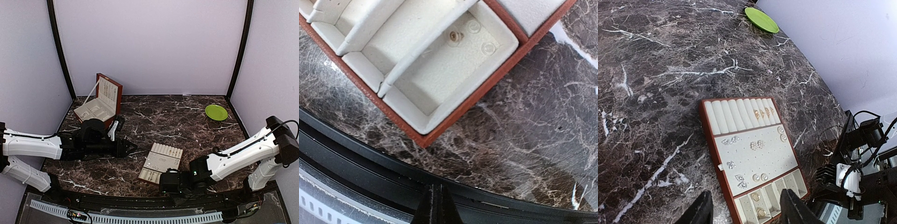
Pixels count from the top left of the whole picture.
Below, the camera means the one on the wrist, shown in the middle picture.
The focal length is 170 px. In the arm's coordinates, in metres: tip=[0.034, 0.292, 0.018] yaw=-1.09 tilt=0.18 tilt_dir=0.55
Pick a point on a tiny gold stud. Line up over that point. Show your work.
Tiny gold stud: pixel (455, 36)
Where the gripper would land: (436, 182)
Gap right in the picture ≈ 0.009 m
Gap up in the picture ≈ 0.087 m
Picture right, in the arm's axes = (cos(yaw), sin(yaw)) = (cos(-1.09), sin(-1.09)) = (0.462, -0.887)
Picture up, in the arm's axes = (-sin(yaw), cos(yaw)) = (0.887, 0.462)
Move = gap right · picture right + gap up · picture up = 0.009 · (0.462, -0.887) + 0.087 · (0.887, 0.462) = (0.081, 0.032) m
Goal = tip + move = (0.034, 0.292) + (0.081, 0.032) = (0.115, 0.324) m
Length of the move = √(0.081² + 0.032²) = 0.087 m
Already lined up (within 0.02 m)? 0.087 ≥ 0.02, so no
